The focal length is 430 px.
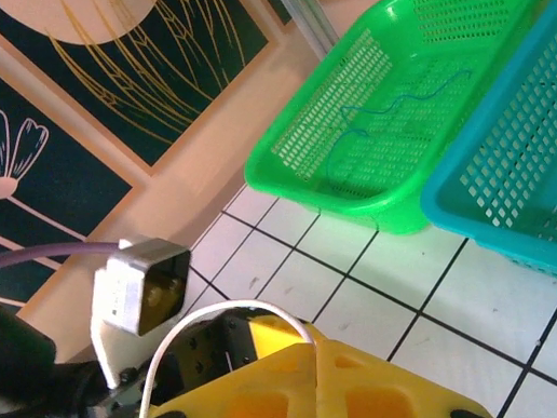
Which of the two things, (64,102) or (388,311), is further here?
(64,102)

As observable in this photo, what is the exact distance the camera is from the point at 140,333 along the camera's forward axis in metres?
0.219

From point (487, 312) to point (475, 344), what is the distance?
2.9 cm

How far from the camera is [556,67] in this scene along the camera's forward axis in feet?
1.204

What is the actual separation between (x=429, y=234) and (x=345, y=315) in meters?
0.118

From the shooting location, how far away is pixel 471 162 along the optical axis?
13.06 inches

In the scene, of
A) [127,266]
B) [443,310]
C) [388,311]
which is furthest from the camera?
[388,311]

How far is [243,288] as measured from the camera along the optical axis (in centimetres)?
55.2

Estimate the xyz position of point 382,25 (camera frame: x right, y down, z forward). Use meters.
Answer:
(0.154, -0.271, 0.618)

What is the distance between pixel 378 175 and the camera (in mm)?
527

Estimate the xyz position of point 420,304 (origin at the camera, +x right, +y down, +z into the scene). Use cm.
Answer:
(13.1, 8.8, 38.6)

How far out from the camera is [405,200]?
0.367m

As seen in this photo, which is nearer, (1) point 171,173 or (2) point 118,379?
(2) point 118,379

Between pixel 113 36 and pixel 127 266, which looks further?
pixel 113 36

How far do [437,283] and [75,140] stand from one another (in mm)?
542

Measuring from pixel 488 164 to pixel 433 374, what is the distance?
0.178 meters

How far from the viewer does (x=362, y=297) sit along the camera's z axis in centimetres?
43.1

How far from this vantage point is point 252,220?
2.098 feet

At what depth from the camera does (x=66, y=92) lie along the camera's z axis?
62.3cm

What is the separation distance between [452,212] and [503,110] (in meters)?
0.106

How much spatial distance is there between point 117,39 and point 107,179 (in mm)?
210

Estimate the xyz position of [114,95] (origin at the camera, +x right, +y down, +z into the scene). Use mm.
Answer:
(-247, -171, 658)

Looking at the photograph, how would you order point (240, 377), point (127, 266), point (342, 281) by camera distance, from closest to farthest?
1. point (240, 377)
2. point (127, 266)
3. point (342, 281)
